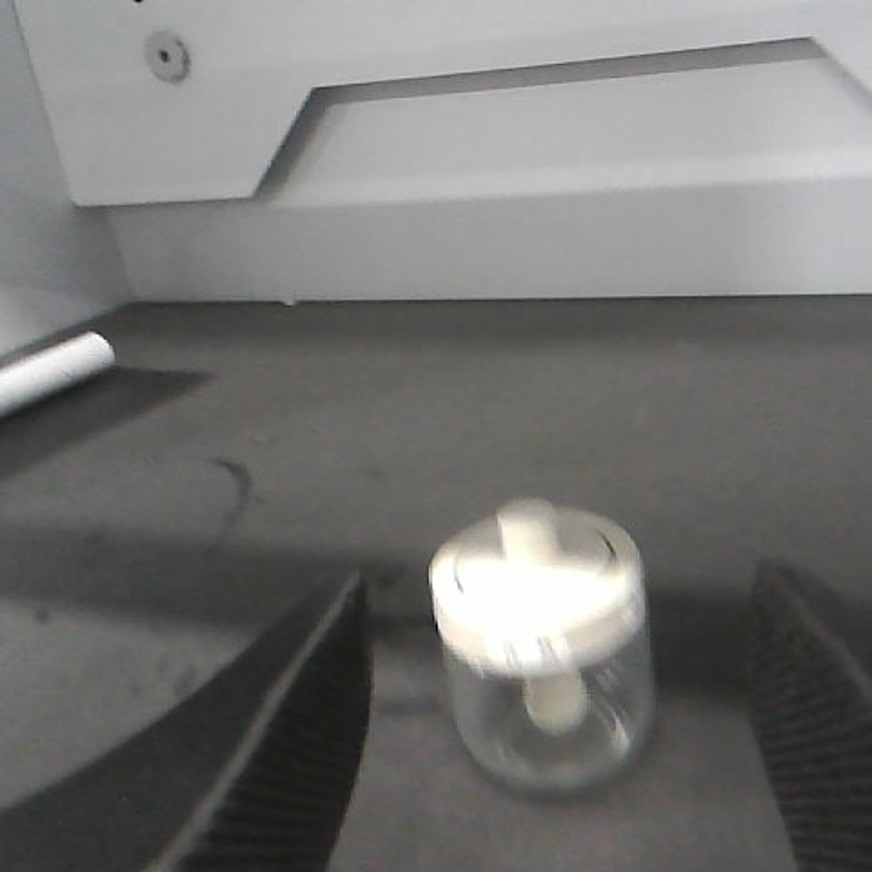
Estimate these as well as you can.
breadth of the lid at [538, 594]	8 centimeters.
the lid at [538, 594] depth from viewpoint	33 centimeters.
